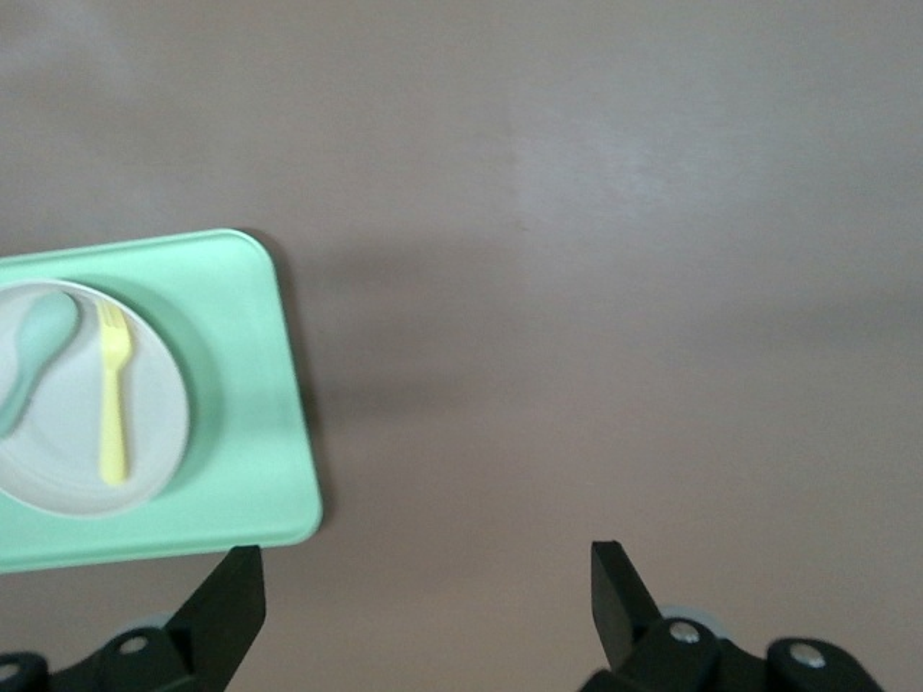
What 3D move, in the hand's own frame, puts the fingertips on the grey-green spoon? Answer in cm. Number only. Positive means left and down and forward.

30.4, -4.8, 26.8

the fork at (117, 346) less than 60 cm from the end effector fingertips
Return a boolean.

True

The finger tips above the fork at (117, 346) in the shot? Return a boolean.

False

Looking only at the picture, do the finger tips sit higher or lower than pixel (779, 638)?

Higher

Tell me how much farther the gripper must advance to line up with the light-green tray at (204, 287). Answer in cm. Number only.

28.6

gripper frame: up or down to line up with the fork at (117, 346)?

up

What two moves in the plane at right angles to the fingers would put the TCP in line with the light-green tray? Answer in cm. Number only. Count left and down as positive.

19.2, -7.5

